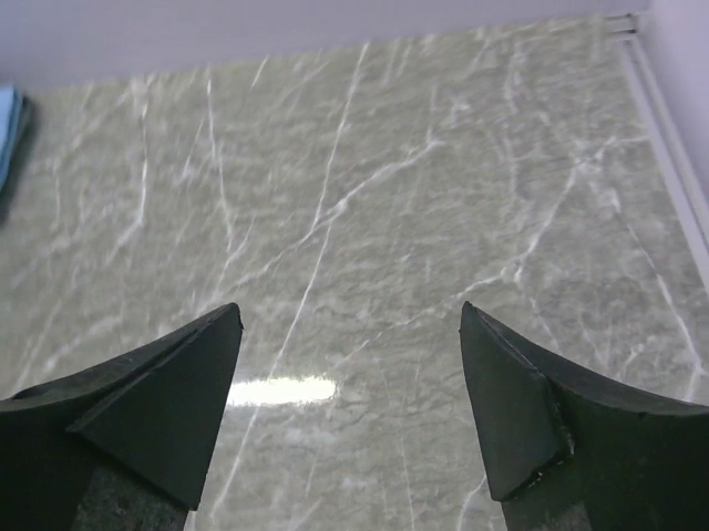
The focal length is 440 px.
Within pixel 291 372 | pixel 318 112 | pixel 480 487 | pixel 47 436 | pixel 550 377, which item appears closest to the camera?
pixel 47 436

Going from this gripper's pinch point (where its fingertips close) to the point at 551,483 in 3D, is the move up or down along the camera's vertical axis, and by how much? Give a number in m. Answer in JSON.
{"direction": "down", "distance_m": 0.022}

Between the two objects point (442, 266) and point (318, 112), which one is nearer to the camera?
point (442, 266)

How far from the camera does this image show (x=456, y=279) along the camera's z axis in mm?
470

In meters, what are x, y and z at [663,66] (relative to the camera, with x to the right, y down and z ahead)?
(0.392, -0.258, 0.564)

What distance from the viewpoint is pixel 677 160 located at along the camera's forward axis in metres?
0.49

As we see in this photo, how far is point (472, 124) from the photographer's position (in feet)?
1.80

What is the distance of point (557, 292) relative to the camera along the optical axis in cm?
45.0

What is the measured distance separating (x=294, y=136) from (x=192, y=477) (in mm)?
520

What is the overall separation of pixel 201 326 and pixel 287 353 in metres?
0.35

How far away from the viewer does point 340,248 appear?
0.50 m

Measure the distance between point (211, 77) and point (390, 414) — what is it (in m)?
0.54

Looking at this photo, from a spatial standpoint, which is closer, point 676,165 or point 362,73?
point 676,165

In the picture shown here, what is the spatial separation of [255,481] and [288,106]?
46.5 centimetres

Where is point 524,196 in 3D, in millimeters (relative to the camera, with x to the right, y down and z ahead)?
(185, -77, 499)

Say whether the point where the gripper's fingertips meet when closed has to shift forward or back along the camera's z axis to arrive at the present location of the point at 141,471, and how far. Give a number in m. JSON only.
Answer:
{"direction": "back", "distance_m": 0.064}

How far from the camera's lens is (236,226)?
1.752 feet

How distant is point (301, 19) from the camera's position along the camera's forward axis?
0.60 metres

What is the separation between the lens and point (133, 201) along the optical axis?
570 mm

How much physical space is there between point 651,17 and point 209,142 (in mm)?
624

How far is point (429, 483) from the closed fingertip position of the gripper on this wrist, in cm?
31.5

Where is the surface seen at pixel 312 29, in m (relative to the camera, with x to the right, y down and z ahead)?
(-0.071, -0.332, 0.612)

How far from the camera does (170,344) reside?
0.347 feet

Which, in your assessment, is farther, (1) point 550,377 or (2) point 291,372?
(2) point 291,372

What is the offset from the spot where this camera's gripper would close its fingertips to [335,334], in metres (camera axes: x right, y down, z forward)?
(-0.025, 0.057, 0.314)

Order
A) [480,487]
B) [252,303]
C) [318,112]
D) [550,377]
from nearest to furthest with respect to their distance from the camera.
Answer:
[550,377] → [480,487] → [252,303] → [318,112]

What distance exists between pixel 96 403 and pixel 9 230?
66.8 cm
